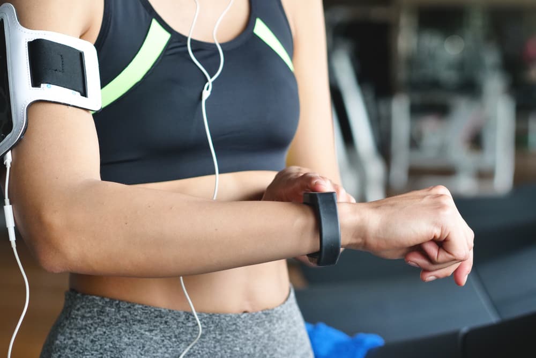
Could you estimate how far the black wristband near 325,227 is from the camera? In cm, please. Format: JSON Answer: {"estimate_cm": 73.3}
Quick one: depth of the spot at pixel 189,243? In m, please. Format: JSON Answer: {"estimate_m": 0.734}
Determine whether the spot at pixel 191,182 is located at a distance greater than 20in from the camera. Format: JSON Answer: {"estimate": true}
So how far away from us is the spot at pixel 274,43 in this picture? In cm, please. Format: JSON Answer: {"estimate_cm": 100.0}
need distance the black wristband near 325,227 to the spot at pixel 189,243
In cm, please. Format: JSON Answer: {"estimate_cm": 11.3}
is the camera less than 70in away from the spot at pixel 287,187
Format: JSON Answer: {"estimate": true}
